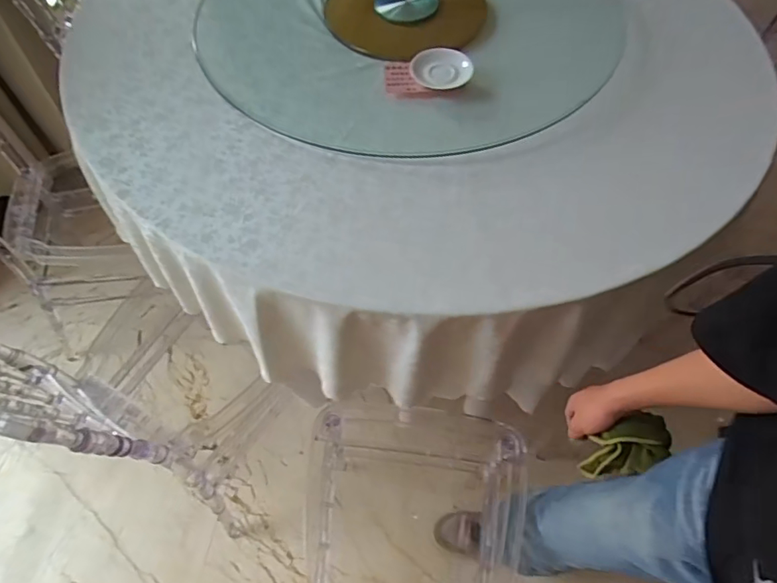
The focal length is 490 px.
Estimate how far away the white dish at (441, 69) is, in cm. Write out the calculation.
Edge pixels: (409, 69), (474, 69)
Real size ≈ 13.6 cm
Size in the image = 474 − 409 = 65 px
Depth = focal length × real size ÷ size in the image = 490 × 13.6 ÷ 65 = 102.5 cm
